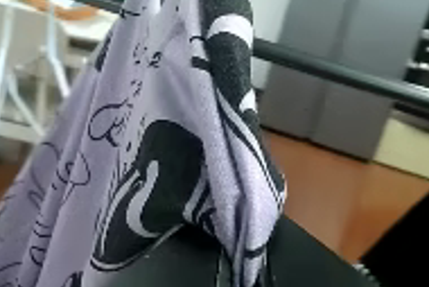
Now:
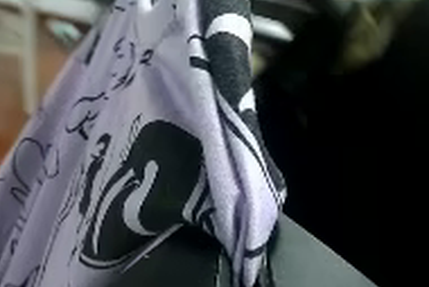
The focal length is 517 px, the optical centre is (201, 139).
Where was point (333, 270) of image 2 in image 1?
on the gripper
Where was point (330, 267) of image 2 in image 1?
on the gripper
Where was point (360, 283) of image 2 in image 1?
on the gripper
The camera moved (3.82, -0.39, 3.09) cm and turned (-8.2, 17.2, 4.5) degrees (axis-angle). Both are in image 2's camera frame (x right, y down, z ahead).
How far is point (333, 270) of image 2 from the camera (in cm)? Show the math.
Same point in image 1: it moves with the camera, so can't triangulate
Depth ≈ 11.6 cm
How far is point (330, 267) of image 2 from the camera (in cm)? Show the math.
Same point in image 1: it moves with the camera, so can't triangulate
Depth ≈ 11.8 cm
